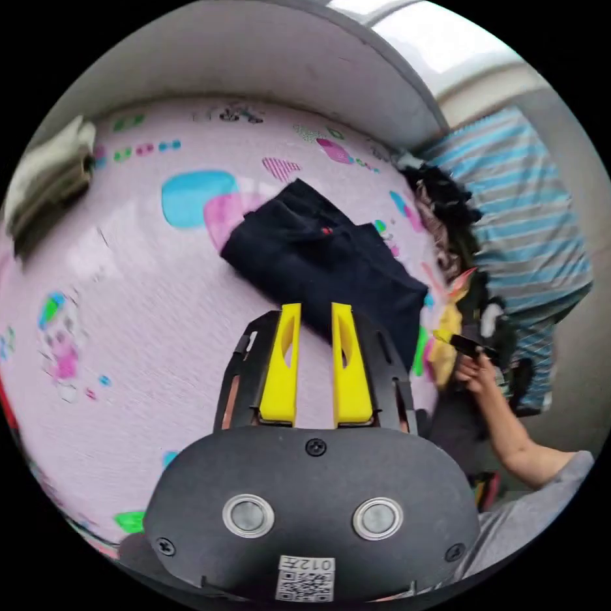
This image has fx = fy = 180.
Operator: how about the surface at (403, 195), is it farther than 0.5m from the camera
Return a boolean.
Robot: true
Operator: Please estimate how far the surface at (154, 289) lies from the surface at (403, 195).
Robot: 1.020m
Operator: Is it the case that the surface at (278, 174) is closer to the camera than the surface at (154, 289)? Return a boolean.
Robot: false
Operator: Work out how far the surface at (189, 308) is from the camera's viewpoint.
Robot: 0.228m
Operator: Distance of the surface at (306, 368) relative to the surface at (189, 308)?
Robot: 0.201m
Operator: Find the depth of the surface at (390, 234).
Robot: 0.545m
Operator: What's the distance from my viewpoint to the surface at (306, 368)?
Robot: 0.289m
